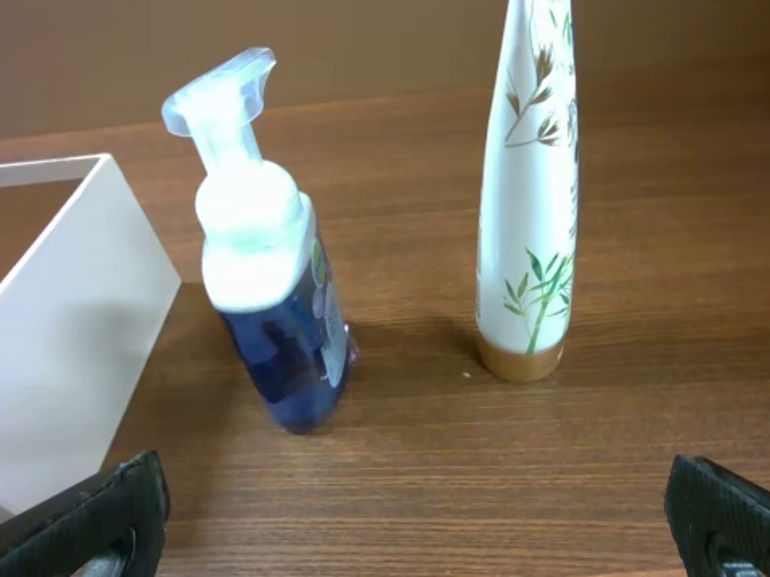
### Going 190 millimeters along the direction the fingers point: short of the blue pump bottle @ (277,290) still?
no

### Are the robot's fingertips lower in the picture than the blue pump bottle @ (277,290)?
yes

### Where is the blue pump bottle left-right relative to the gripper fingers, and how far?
left 63 millimeters

